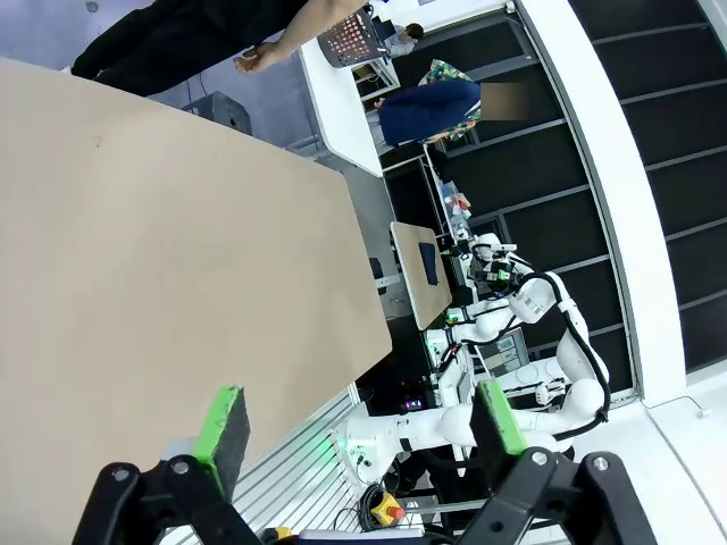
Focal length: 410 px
Prompt: How far off is pixel (47, 338) from whoever took this picture? Use millimetres. No need to be exact. Answer in a sentence.
Response: I'd estimate 338 mm.

Prompt: how much further back is pixel (61, 114) compared to pixel (24, 261)
Use millimetres. No need to be exact. Answer in a sentence.
Response: I'd say 67 mm.

Prompt: nearer the camera? pixel (58, 268) or pixel (193, 91)
Answer in a sentence.
Response: Pixel (58, 268) is nearer.

Prompt: So how far away from us is pixel (347, 405) in this picture? Use millimetres. No need to be exact. Tell me briefly.
Response: Estimated at 1208 mm.

Prompt: the depth at pixel (603, 151)? Use millimetres. No need to be exact. Tell me briefly.
Response: About 3747 mm.

Prompt: Using depth, how far is pixel (24, 261) from pixel (603, 151)? Use millimetres. No need to be exact. Tell me briefly.
Response: 4703 mm

